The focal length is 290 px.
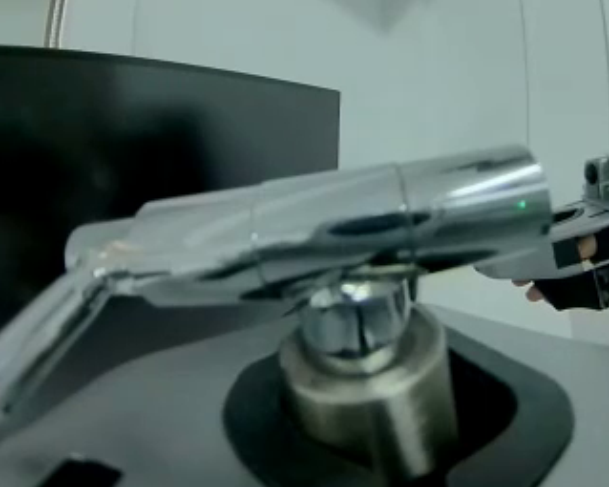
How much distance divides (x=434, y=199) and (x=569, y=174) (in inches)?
41.55

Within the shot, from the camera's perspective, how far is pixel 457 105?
860mm

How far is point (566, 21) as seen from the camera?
1.626 ft

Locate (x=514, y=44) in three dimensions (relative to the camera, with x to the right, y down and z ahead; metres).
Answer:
(0.695, -0.661, 0.644)

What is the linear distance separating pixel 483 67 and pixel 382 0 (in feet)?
1.610

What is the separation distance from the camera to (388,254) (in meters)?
0.073

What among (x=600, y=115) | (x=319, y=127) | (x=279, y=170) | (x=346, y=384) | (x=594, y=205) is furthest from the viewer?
(x=600, y=115)

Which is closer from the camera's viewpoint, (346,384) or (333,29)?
(346,384)

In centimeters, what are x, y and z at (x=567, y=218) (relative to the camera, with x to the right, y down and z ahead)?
(17.9, -0.7, 14.7)

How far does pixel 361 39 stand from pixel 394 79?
0.825 feet

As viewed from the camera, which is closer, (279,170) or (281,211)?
(281,211)

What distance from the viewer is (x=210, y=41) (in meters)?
0.462

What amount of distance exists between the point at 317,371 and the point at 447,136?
3.546 ft

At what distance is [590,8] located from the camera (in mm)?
418

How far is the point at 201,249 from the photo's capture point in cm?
8.5

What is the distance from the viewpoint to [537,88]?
655 mm

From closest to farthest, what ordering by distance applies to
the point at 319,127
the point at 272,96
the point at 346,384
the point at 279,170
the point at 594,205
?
the point at 346,384 → the point at 594,205 → the point at 272,96 → the point at 279,170 → the point at 319,127

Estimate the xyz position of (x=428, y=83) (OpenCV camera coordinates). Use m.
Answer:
(0.451, -0.600, 0.897)

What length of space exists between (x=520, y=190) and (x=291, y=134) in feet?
1.173

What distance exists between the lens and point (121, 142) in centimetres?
23.0

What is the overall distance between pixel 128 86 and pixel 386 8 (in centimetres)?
111.6

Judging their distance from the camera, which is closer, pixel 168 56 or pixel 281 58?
pixel 168 56

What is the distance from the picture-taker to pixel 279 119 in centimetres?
36.0
